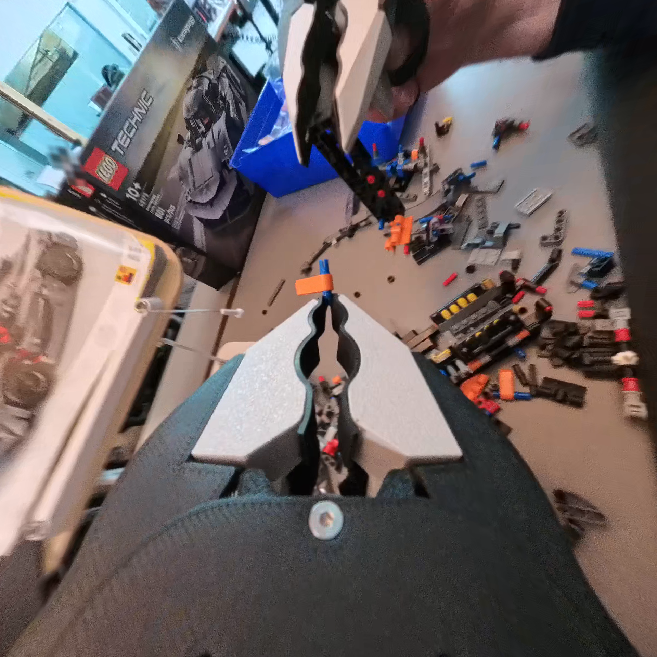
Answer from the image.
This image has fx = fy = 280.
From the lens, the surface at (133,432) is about 135.2 cm away.
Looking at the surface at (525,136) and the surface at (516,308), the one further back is the surface at (525,136).
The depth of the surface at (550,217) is 24.2 cm.
